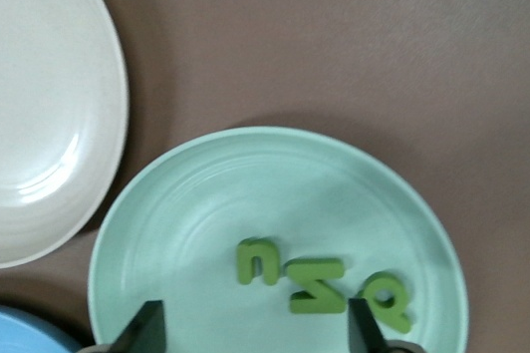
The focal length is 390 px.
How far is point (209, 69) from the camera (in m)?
0.21
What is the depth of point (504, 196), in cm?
20.3
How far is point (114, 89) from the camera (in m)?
0.21
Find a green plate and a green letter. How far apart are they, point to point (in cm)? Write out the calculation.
Green plate: pixel (296, 188), depth ~ 21.0 cm
Green letter: pixel (321, 298), depth ~ 21.5 cm
Offset across the image ~ 6.3 cm
Depth offset = 21.5 - 21.0 = 0.5 cm
Distance = sqrt(offset across the image**2 + depth offset**2) = sqrt(6.3**2 + 0.5**2) = 6.3 cm
